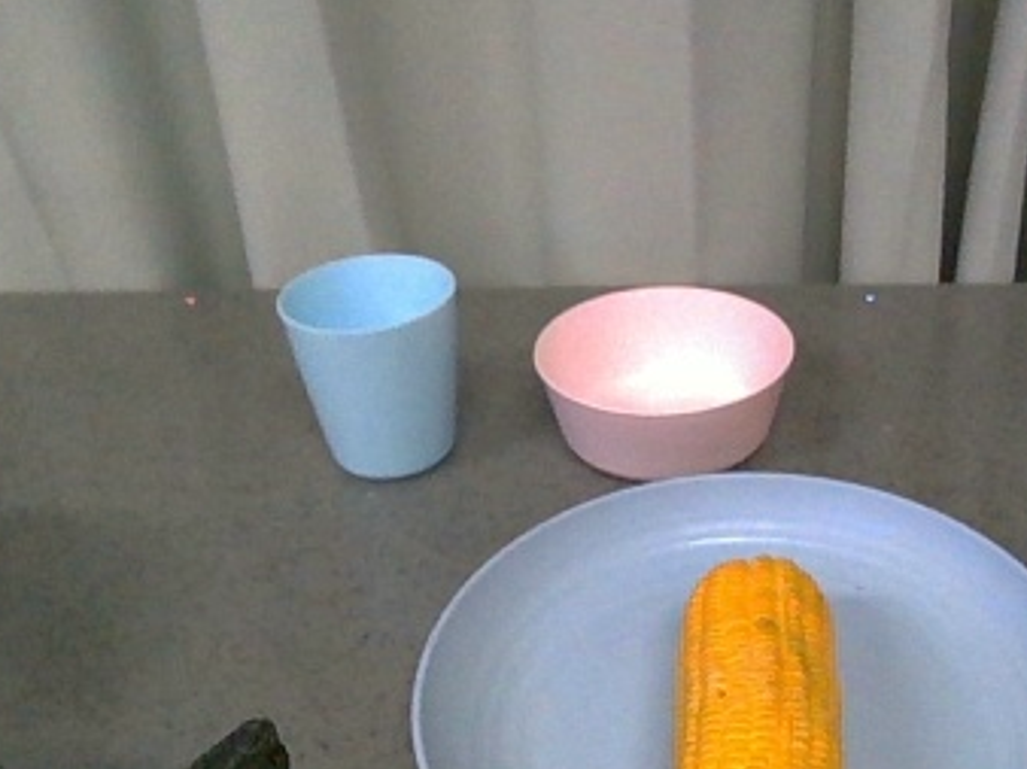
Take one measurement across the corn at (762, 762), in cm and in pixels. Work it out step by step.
Actual size ≈ 4.6 cm
Endpoints: (676, 762), (840, 762)
Apparent size = 840 - 676 = 164 px
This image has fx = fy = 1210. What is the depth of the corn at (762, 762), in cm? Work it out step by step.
Distance from the camera = focal length × actual size / apparent size = 1210 × 4.6 / 164 = 33.9 cm
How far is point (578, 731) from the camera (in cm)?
41.3
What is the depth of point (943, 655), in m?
0.44
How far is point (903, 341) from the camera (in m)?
0.66
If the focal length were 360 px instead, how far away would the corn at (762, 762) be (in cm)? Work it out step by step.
Distance from the camera = focal length × actual size / apparent size = 360 × 4.6 / 164 = 10.1 cm
